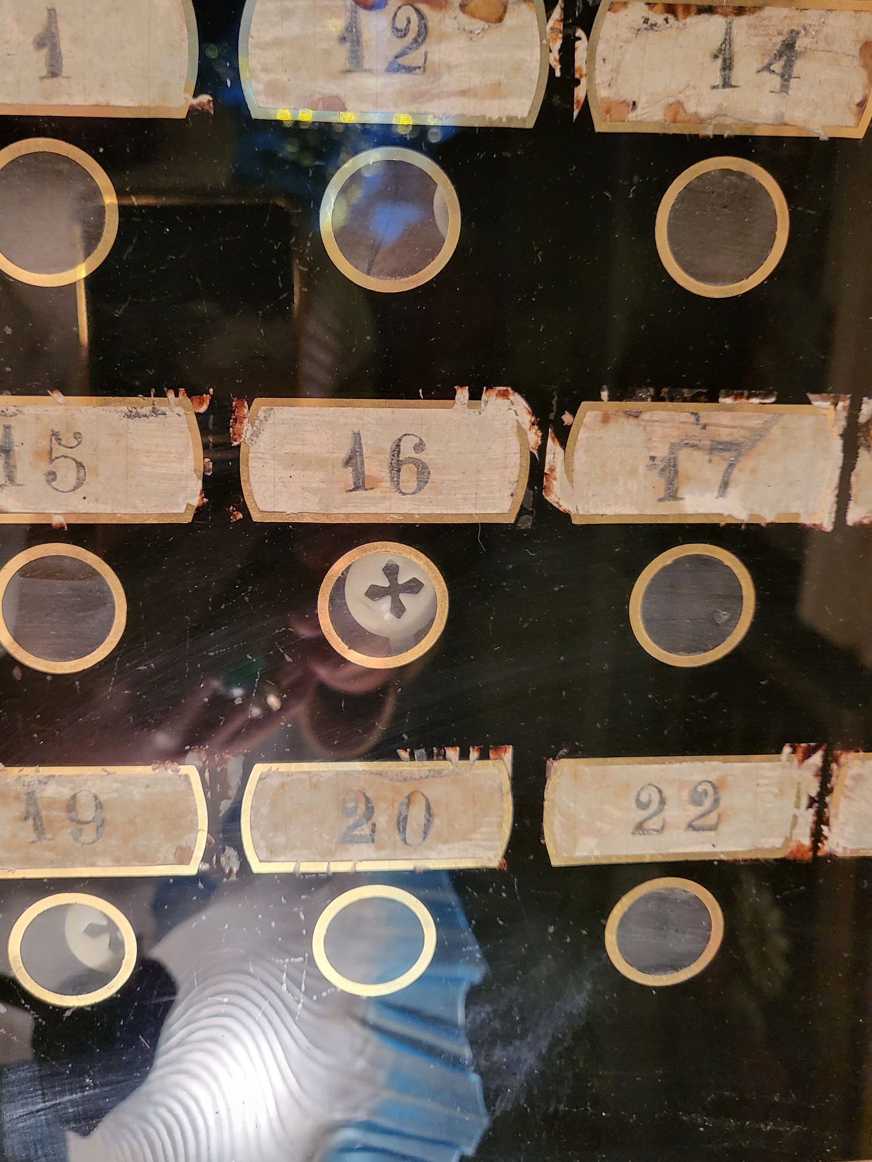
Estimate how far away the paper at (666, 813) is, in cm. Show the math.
Opposite edges: (543, 809), (816, 801)
Physical span ~ 5.5 cm
Span in pixels = sqrt((816 - 543)**2 + (809 - 801)**2) = 273 px
Focal length ~ 1040 px
Depth = focal length * physical span / span in pixels = 1040 * 5.5 / 273 = 21.0 cm
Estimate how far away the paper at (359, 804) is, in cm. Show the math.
Opposite edges: (240, 821), (512, 807)
Physical span ~ 5.4 cm
Span in pixels = sqrt((512 - 240)**2 + (821 - 807)**2) = 272 px
Depth = focal length * physical span / span in pixels = 1040 * 5.4 / 272 = 20.6 cm
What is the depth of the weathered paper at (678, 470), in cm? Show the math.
Opposite edges: (546, 454), (842, 462)
Physical span ~ 5.6 cm
Span in pixels = sqrt((842 - 546)**2 + (462 - 454)**2) = 296 px
Depth = focal length * physical span / span in pixels = 1040 * 5.6 / 296 = 19.7 cm
